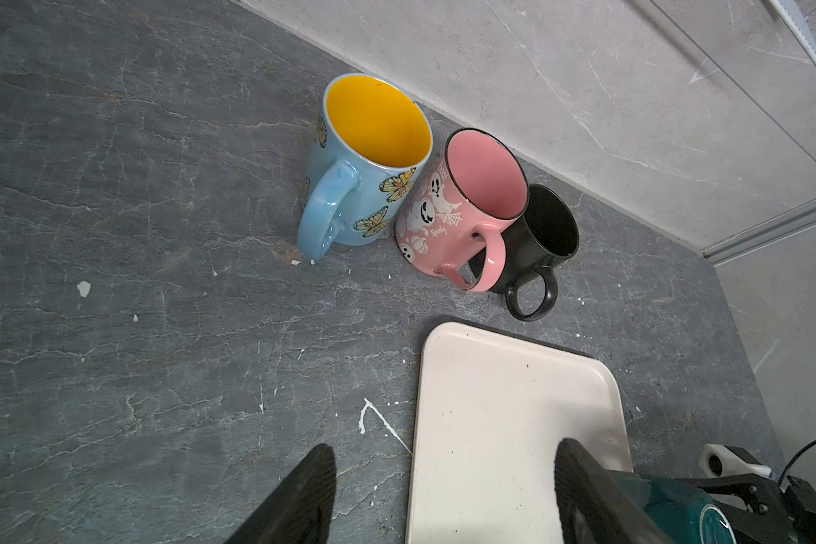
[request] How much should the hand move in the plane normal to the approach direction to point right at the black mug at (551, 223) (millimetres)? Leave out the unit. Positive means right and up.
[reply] [121, -30]
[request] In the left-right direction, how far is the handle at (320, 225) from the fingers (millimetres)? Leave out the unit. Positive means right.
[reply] -83
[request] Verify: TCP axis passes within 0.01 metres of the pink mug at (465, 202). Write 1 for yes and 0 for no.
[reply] 0
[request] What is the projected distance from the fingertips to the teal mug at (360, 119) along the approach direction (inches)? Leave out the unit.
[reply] 9.6
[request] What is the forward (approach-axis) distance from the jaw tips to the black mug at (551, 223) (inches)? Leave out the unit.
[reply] 11.6
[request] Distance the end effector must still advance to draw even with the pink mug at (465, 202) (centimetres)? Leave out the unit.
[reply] 19.4
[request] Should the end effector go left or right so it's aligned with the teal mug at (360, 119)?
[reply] left
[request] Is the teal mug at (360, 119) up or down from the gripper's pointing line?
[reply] up
